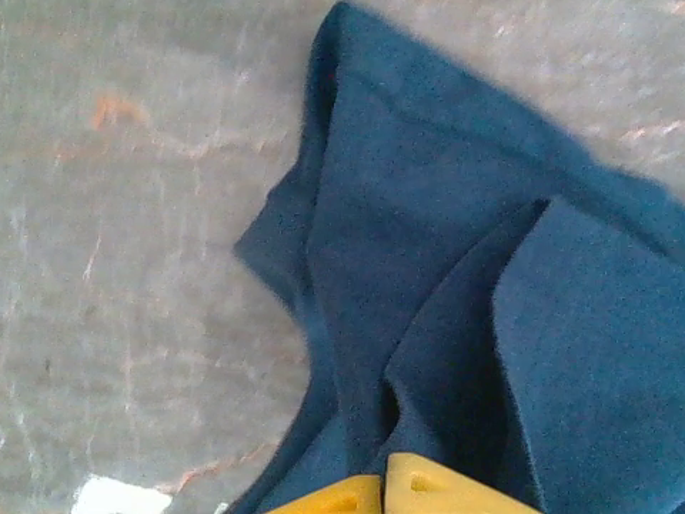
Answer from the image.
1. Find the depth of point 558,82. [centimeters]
~21.9 centimeters
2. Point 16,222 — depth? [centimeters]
~19.7 centimeters
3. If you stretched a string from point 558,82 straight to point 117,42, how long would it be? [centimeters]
~16.4 centimeters
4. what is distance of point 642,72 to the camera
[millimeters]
~224 millimeters
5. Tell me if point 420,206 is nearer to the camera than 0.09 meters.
no
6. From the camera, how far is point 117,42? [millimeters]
~201 millimeters
